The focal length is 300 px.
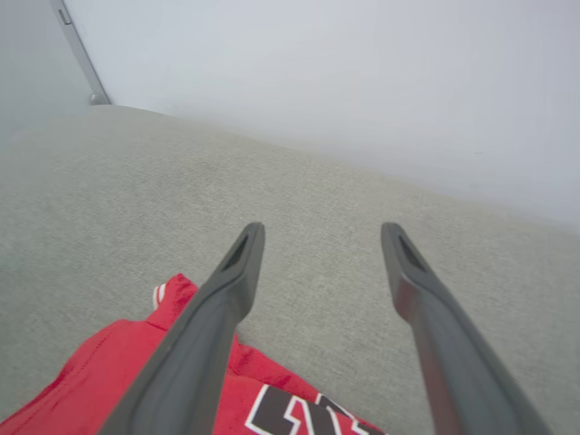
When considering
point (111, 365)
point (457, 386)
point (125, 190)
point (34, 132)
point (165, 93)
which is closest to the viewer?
point (457, 386)

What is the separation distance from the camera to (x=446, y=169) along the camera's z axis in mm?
521

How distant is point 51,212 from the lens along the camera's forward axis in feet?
1.186

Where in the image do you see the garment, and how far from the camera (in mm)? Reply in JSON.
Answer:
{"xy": [103, 374], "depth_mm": 215}

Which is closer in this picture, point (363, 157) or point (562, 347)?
point (562, 347)

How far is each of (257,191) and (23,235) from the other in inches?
10.08

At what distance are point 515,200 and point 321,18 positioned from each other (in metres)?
0.459

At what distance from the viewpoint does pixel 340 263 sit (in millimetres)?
292

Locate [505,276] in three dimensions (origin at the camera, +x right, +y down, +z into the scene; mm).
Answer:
(215, 59, 276)

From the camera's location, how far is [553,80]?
36.4cm

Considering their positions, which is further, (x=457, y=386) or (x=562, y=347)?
(x=562, y=347)

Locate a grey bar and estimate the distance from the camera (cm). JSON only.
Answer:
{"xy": [78, 51], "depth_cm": 84.4}

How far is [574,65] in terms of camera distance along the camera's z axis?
341 millimetres

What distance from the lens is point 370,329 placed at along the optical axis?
9.51 inches

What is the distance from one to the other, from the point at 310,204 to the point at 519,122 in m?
0.357

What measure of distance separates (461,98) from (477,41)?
8.0cm

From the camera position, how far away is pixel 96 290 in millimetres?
283

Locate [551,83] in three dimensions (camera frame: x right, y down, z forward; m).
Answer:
(0.362, -0.187, 0.367)

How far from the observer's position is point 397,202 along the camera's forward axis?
1.196ft
